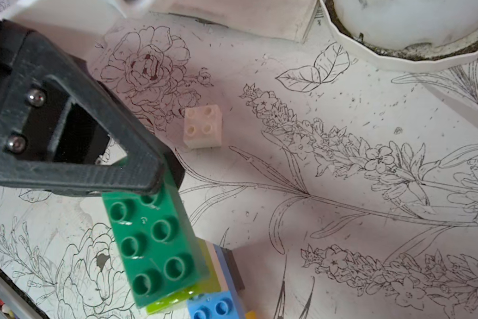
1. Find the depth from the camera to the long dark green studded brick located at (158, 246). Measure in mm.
About 136 millimetres.
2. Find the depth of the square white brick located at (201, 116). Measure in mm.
About 290 millimetres.
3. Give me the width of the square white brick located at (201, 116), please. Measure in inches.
1.4 inches or so.
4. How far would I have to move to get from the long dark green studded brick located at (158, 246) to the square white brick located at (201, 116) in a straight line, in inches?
Best guess: 6.9 inches.
